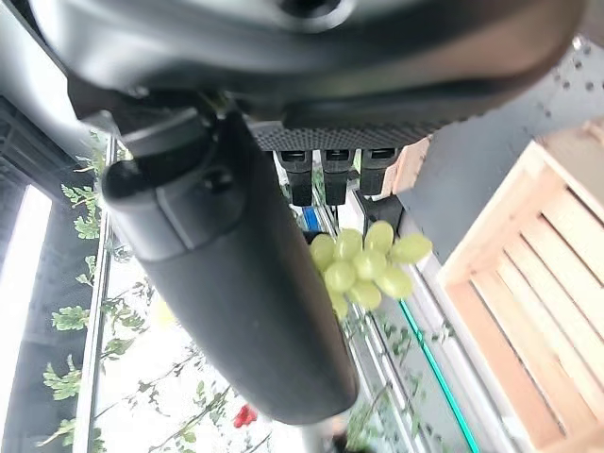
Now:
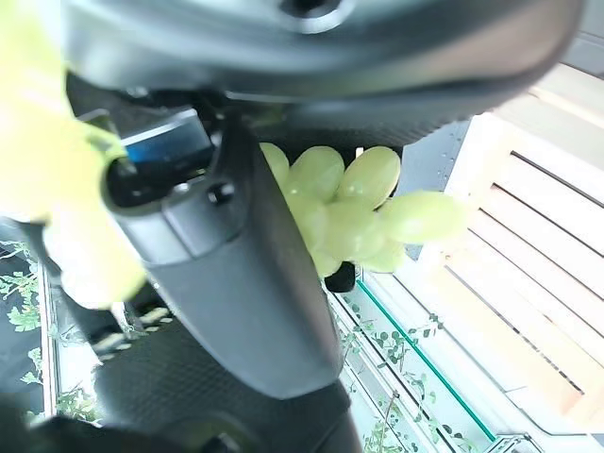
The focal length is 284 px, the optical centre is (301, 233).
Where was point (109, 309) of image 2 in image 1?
hidden
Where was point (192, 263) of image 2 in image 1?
moved
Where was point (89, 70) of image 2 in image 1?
on the gripper
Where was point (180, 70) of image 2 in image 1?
on the gripper
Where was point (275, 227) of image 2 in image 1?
on the gripper
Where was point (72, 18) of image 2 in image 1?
on the gripper
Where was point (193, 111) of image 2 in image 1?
on the gripper
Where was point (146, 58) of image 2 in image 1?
on the gripper
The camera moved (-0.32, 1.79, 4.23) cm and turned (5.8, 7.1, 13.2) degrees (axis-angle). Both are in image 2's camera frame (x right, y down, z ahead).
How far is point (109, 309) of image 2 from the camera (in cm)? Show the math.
In image 1: hidden, so can't triangulate
Depth by eye ≈ 13.8 cm
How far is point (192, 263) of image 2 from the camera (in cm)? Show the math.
In image 1: it moved, so can't triangulate
Depth by eye ≈ 5.1 cm
